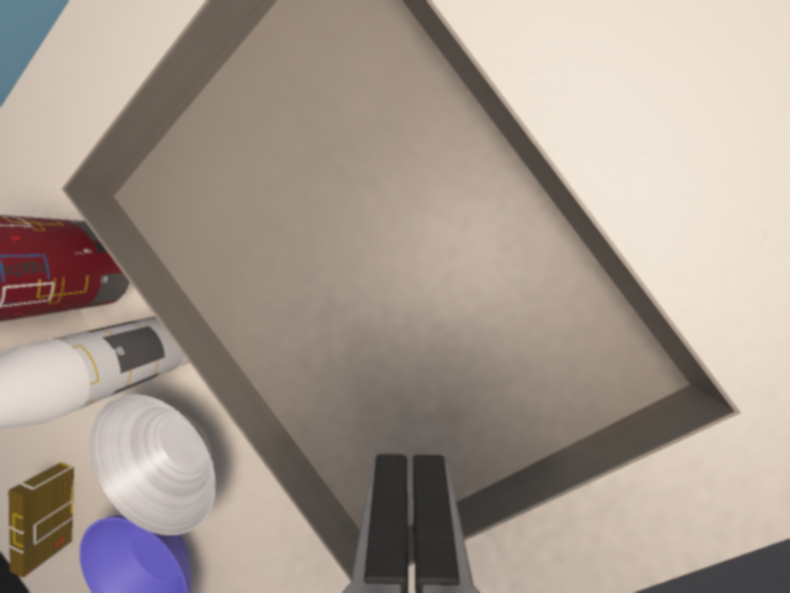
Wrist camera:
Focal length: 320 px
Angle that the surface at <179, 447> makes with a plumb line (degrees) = 90 deg
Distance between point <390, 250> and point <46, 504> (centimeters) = 43.0 centimetres
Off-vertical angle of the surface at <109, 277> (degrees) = 0 deg
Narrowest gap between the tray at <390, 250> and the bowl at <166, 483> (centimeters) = 3.4 centimetres
